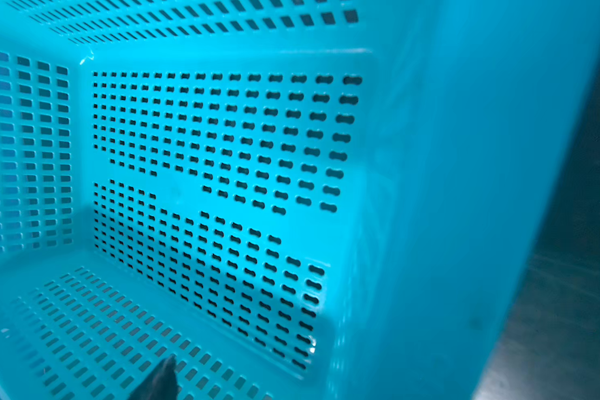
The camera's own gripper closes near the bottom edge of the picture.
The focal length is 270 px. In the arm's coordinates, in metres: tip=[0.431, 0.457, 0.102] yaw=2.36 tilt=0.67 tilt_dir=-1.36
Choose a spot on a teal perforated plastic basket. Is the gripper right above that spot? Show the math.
Teal perforated plastic basket: pixel (247, 183)
Spot straight below the gripper: (334, 297)
Offset right in the image: about -0.058 m
Offset up in the image: about 0.062 m
Image right, in the arm's axes = (cos(yaw), sin(yaw)) = (cos(2.36), sin(2.36)) = (-0.710, 0.704)
Image up, in the arm's axes = (-sin(yaw), cos(yaw)) = (-0.704, -0.710)
Move = offset right * image right + offset up * image up = -0.058 * (-0.710, 0.704) + 0.062 * (-0.704, -0.710) = (-0.002, -0.085) m
Goal = tip + move = (0.431, 0.457) + (-0.002, -0.085) = (0.429, 0.372) m
Length of the move = sqrt((-0.002)^2 + (-0.085)^2) = 0.085 m
Lined up (within 0.02 m)? 0.085 >= 0.02, so no
